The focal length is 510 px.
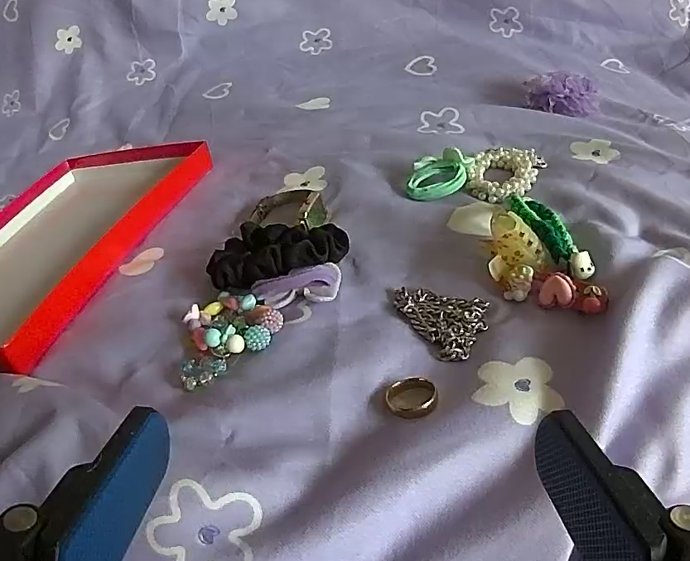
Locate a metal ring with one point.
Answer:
[410,394]

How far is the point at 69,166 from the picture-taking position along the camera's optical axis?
1.752 feet

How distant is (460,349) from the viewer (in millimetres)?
246

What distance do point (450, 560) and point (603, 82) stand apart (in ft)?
1.770

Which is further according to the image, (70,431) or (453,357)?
(453,357)

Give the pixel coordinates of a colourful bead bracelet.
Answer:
(233,328)

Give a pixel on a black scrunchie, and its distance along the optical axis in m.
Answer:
[277, 253], 0.301 m

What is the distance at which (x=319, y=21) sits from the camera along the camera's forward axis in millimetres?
612

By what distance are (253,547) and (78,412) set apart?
102 millimetres

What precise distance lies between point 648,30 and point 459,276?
49.9cm

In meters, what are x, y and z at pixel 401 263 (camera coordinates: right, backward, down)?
(0.035, -0.315, -0.011)

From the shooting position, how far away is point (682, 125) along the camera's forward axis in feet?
1.377

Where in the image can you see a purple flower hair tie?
(560, 94)

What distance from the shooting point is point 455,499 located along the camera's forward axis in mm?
179

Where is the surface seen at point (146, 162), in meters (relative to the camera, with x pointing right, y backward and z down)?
(-0.212, -0.505, -0.125)

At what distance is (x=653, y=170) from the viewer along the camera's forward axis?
13.58 inches

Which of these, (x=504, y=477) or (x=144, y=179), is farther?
(x=144, y=179)

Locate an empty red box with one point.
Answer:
[56,275]

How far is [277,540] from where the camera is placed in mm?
167

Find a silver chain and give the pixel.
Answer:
[441, 319]

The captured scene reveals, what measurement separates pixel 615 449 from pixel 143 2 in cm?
72.6

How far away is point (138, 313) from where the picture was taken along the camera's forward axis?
12.08 inches

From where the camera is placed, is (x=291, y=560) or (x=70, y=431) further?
(x=70, y=431)
